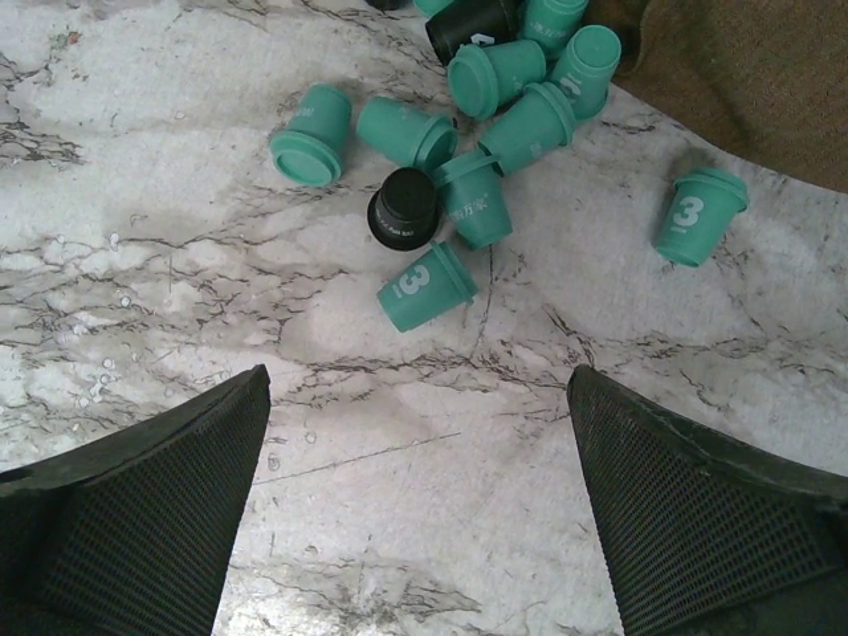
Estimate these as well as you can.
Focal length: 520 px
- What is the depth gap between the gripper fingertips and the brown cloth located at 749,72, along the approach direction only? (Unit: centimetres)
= 15
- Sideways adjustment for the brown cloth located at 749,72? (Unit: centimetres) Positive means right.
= +15
